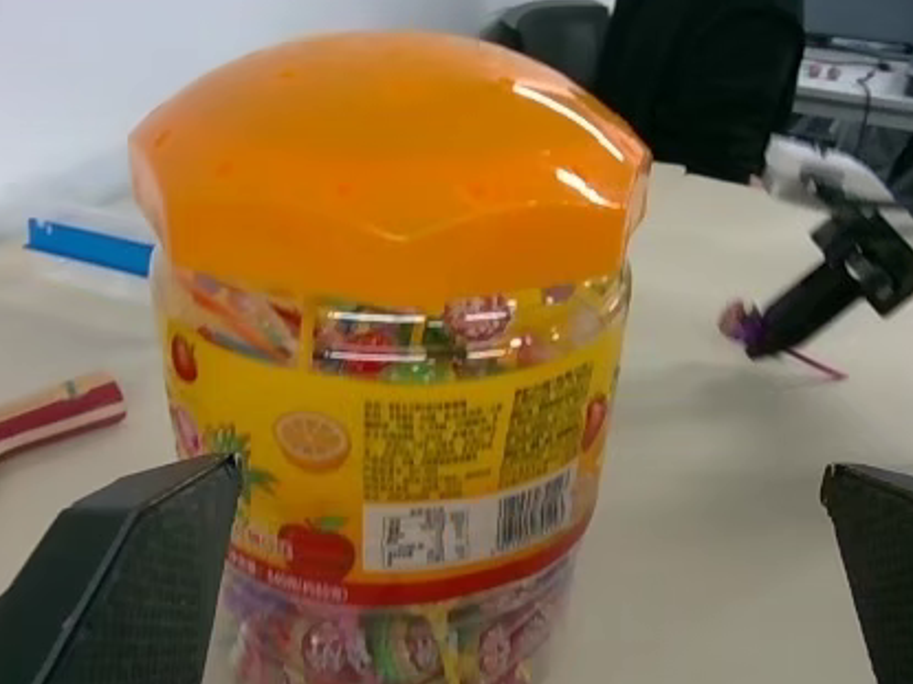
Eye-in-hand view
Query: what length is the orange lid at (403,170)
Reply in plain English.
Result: Maybe 120 millimetres.
